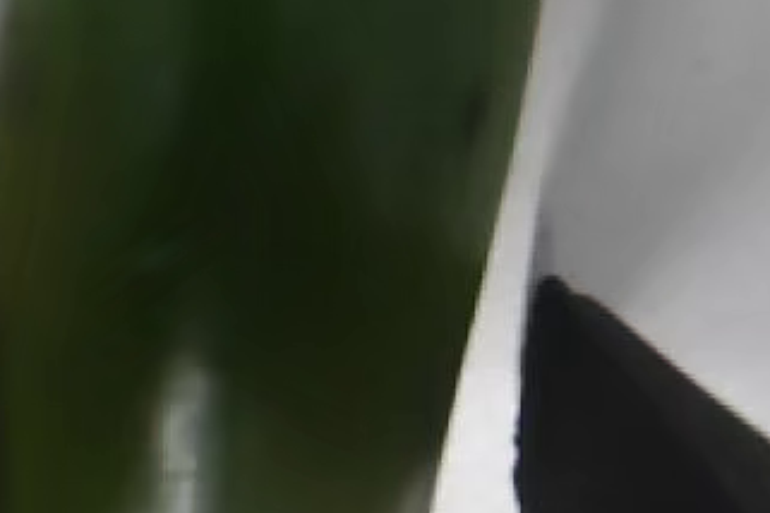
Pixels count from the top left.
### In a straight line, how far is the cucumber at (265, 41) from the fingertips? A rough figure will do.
5 centimeters

